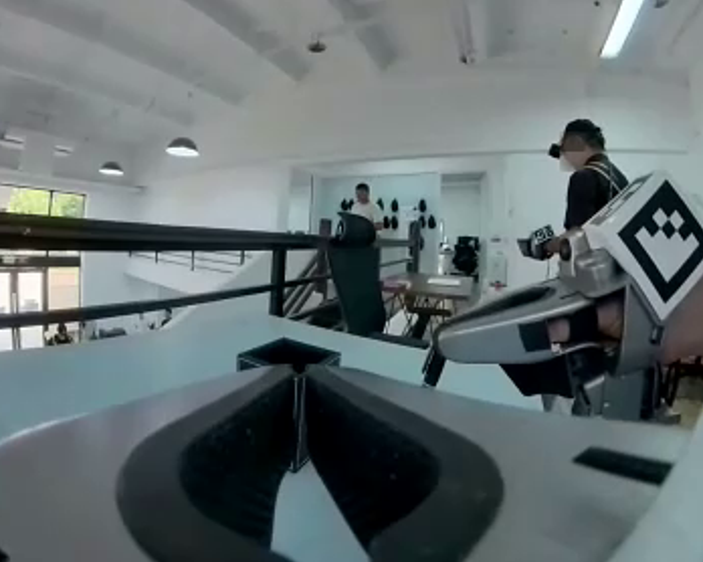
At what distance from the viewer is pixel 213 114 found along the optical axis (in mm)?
5271

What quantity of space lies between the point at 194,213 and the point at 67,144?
123.45 inches

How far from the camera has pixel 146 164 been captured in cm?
581.2

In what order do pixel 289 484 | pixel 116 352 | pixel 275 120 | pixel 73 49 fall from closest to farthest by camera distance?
pixel 289 484 < pixel 116 352 < pixel 73 49 < pixel 275 120

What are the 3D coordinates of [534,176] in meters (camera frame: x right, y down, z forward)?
(2.791, -1.438, 4.169)

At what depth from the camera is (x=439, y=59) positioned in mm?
3883

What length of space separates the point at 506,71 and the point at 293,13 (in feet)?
10.313

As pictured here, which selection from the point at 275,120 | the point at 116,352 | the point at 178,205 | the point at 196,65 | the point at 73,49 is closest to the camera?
the point at 116,352

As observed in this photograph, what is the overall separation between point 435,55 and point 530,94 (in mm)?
1498

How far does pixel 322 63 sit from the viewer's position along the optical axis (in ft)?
13.406

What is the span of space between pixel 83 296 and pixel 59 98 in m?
4.386

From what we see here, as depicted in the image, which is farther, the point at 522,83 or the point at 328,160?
the point at 328,160

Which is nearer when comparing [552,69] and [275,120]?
[552,69]

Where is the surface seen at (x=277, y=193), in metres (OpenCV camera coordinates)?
(-1.313, -1.567, 5.201)

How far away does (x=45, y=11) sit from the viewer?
166.4cm

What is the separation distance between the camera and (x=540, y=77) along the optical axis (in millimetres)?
3509

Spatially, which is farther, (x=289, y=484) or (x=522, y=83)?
(x=522, y=83)

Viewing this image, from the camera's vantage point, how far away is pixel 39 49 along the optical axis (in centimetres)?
220.0

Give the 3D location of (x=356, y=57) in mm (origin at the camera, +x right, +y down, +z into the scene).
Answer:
(182, -3352, 3874)

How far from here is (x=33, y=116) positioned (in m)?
3.321

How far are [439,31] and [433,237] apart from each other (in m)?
3.426

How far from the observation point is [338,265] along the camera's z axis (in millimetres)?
1434

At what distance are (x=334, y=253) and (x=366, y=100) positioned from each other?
4.066 meters
